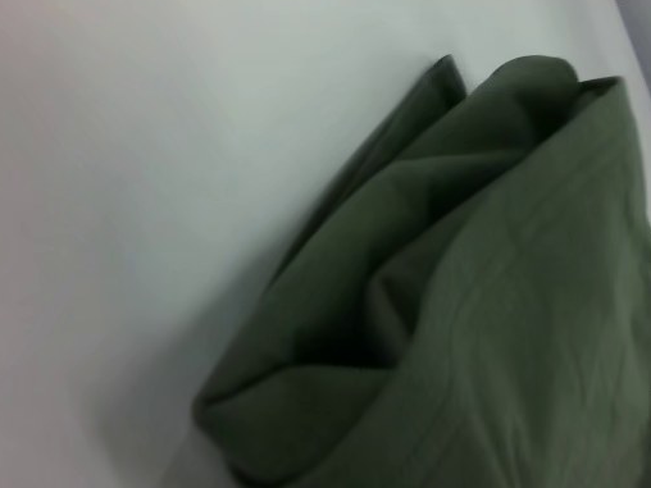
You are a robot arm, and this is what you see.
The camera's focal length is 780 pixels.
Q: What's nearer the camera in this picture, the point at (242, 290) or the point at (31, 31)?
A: The point at (31, 31) is closer.
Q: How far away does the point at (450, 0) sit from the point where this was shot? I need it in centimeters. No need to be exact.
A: It's about 38 centimeters away.
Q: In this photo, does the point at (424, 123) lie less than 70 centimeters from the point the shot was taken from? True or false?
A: True
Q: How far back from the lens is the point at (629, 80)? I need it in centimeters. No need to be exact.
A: That's 60 centimeters.
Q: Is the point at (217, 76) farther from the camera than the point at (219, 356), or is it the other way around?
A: The point at (217, 76) sits farther back.
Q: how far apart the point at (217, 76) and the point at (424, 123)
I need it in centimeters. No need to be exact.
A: Around 10 centimeters, point to point.
